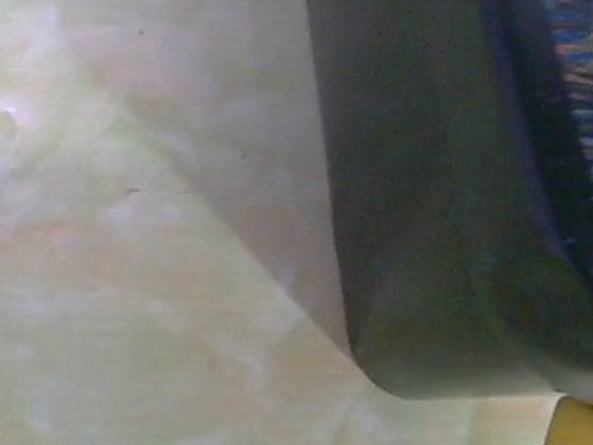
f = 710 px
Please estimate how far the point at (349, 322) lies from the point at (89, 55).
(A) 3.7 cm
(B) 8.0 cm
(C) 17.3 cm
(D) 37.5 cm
B
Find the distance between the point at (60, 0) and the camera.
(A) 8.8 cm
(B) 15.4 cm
B
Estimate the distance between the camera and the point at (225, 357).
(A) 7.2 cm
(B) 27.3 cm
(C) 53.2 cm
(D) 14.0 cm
D
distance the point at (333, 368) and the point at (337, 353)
0.3 cm
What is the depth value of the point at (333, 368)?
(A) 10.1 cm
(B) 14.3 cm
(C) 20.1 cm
B
